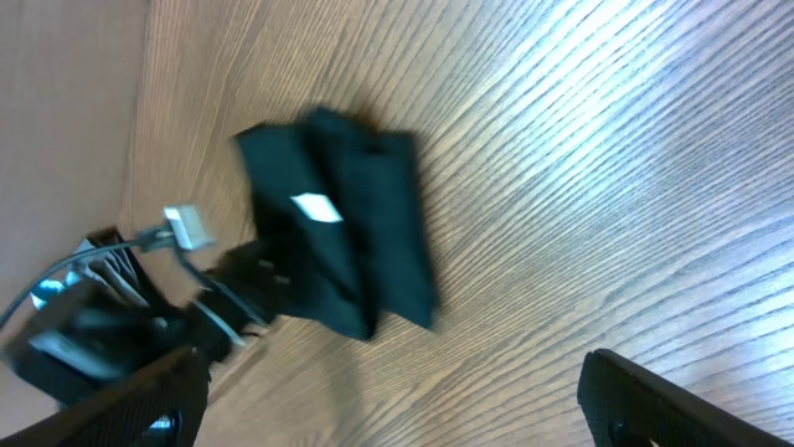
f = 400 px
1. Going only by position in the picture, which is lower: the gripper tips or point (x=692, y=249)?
The gripper tips.
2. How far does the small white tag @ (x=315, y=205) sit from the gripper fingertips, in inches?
About 11 in.
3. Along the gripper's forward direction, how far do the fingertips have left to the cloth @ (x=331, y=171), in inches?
About 11 in.
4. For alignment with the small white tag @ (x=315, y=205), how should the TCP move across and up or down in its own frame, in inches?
Left by 3 in / down by 3 in.
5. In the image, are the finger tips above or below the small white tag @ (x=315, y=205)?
Below.
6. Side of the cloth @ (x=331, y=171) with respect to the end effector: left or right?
Left.
